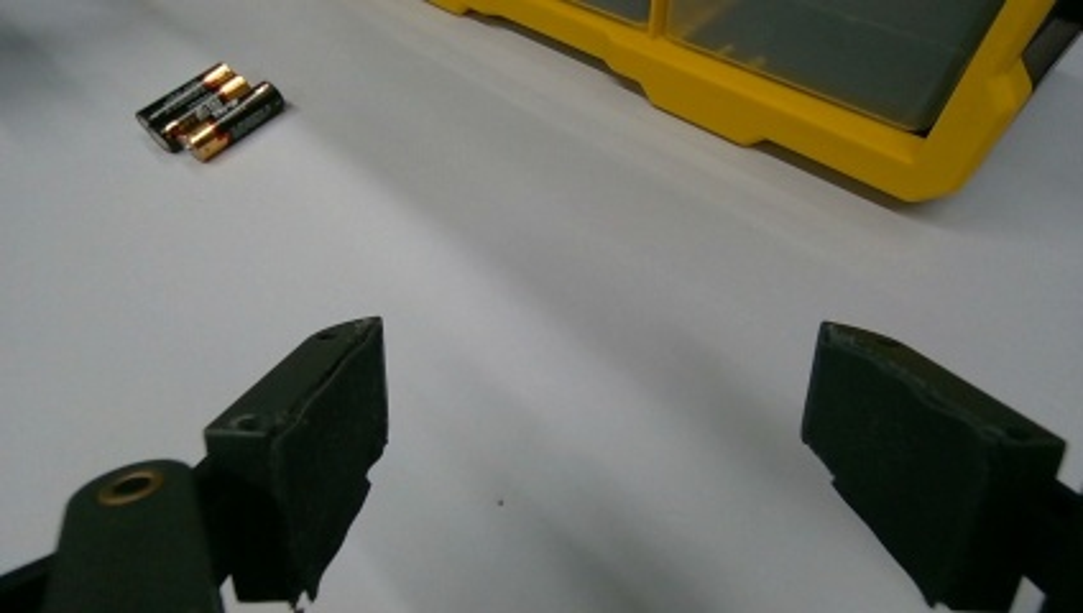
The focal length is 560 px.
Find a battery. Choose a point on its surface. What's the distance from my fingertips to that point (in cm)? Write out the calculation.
Where the fingertips would meet: pixel (585, 338), depth ≈ 11.2 cm
Battery: pixel (261, 105), depth ≈ 26.5 cm
Forward = object depth − fingertip depth = 26.5 − 11.2 = 15.3 cm
Right of the fingertips ≈ -14.3 cm
Down from the fingertips ≈ -10.3 cm
Total distance = √(forward² + right² + down²) = √(15.3² + (-14.3)² + (-10.3)²) = 23.3 cm
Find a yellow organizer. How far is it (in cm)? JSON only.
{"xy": [885, 83], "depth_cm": 19.5}
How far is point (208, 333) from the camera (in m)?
0.19
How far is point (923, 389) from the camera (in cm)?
7.3
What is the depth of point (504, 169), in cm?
23.6
